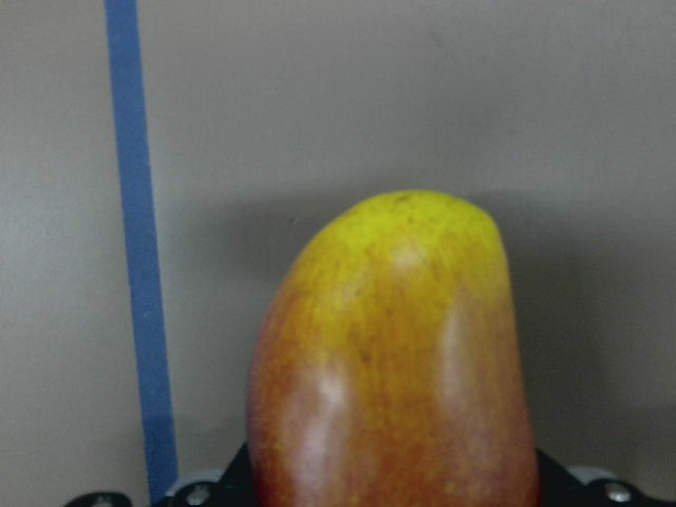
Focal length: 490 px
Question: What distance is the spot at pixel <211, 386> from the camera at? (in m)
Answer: 0.164 metres.

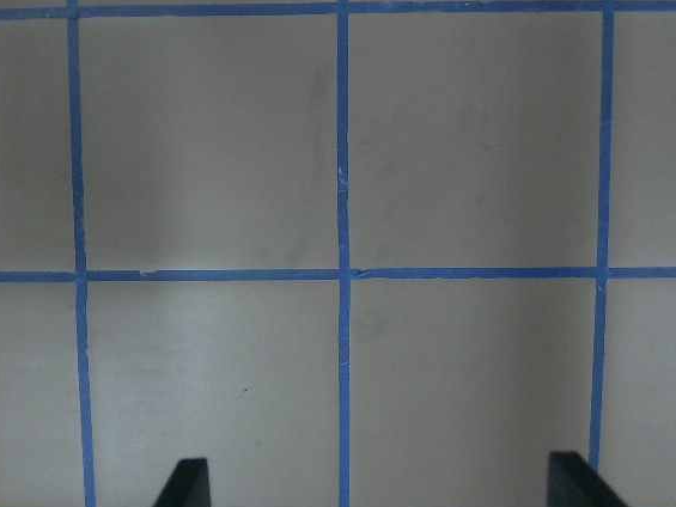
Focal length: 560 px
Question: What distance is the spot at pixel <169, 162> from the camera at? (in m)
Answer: 0.508 metres.

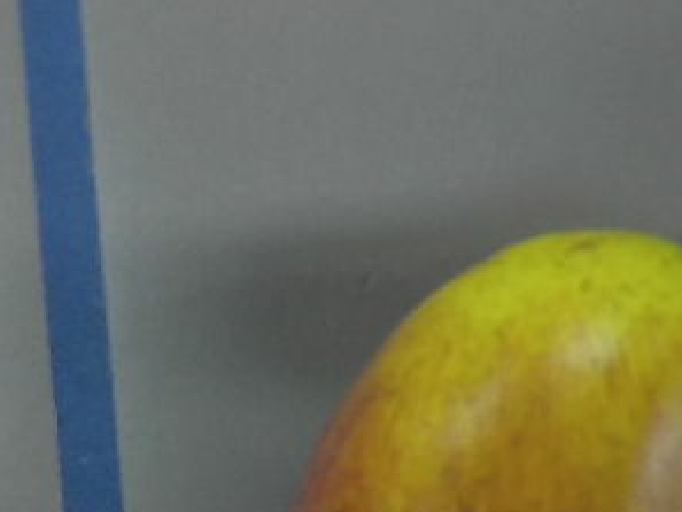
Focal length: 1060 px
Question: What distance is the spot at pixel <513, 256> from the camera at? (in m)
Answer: 0.129 metres.

